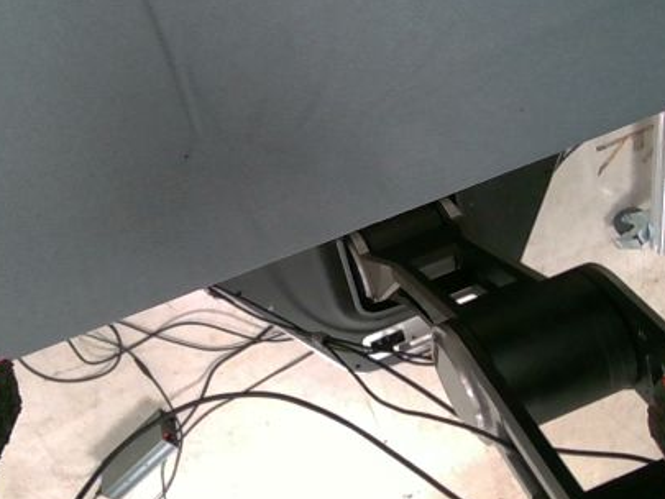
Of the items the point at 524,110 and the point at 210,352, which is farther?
the point at 210,352

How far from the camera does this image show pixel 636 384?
0.626 m

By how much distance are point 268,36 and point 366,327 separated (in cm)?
85.8

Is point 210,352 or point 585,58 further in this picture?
point 210,352

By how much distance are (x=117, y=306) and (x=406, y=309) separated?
2.651ft

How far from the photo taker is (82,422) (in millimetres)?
1485

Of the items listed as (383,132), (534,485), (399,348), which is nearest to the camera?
(383,132)

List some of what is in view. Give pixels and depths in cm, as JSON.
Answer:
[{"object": "mat", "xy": [155, 51], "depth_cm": 24.7}]

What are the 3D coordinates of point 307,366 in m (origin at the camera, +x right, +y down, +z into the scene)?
(-0.062, 0.285, 1.569)

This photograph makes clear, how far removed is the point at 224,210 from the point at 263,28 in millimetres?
82

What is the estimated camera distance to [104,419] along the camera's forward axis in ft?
4.908

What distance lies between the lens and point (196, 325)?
4.716ft

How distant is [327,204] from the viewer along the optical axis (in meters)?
0.304

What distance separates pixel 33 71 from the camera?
236mm

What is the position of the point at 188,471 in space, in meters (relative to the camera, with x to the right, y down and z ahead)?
(-0.378, 0.580, 1.653)

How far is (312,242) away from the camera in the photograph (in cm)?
30.9

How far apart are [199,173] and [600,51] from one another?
19.7 cm

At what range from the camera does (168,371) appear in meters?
1.478
